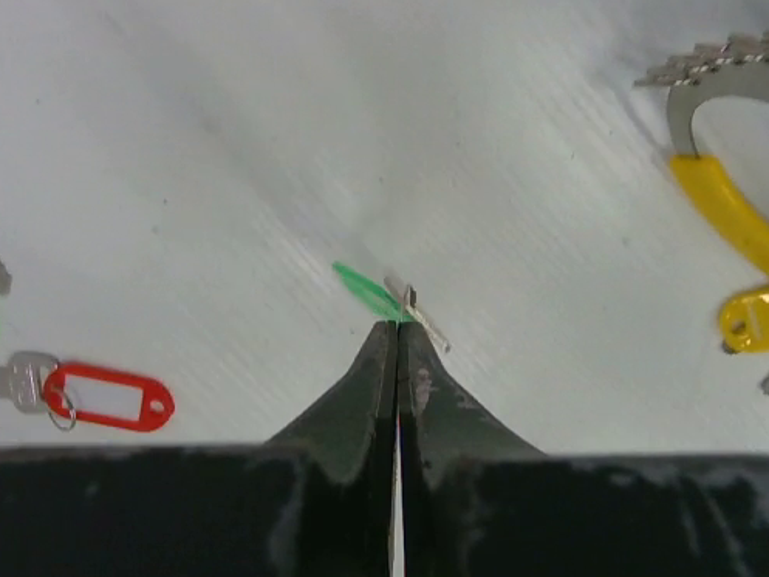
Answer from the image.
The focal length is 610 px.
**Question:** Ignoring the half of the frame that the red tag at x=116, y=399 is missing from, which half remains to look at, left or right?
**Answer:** left

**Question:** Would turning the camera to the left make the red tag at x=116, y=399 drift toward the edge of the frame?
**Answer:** no

